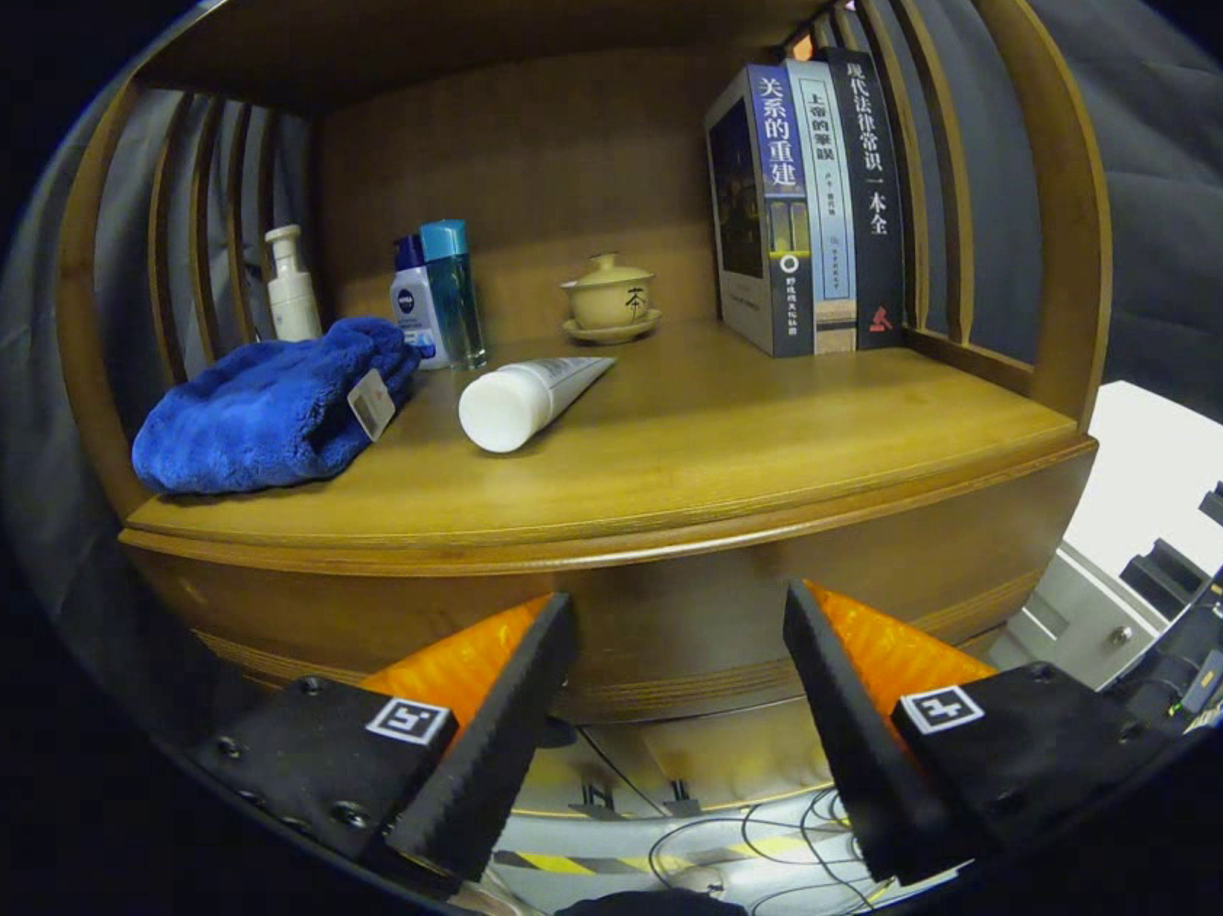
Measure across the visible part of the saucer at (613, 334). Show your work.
True size: about 7.3 cm
Opposite edges: (567, 333), (654, 324)
Size in the image = sqrt((654 - 567)^2 + (333 - 324)^2) = 87 px
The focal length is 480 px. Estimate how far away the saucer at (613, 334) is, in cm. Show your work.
Distance = focal length * true size / size in the image = 480 * 7.3 / 87 = 40.3 cm
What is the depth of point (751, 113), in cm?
25.0
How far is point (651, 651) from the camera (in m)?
0.157
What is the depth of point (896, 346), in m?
0.316
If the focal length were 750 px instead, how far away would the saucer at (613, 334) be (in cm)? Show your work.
Distance = focal length * true size / size in the image = 750 * 7.3 / 87 = 62.9 cm
